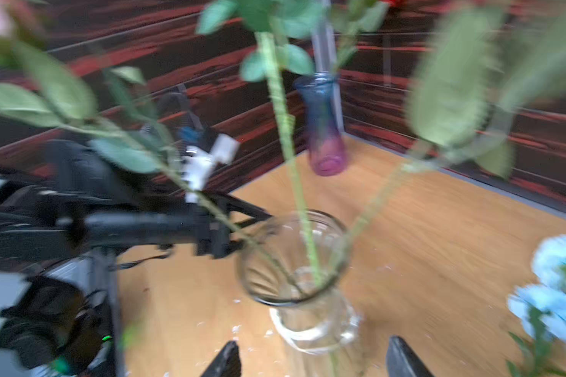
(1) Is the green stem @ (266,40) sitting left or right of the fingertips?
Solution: left
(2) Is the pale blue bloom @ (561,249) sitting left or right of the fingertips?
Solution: right
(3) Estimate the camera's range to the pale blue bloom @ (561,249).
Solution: 34.1 centimeters
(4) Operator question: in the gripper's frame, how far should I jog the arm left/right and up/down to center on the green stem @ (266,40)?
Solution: 3.8 centimeters left / 10.9 centimeters up
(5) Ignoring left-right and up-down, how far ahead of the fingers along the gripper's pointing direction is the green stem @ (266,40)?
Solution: 19.9 centimeters
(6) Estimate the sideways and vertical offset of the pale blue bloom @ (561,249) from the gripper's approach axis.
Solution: 33.5 centimeters right / 11.2 centimeters down
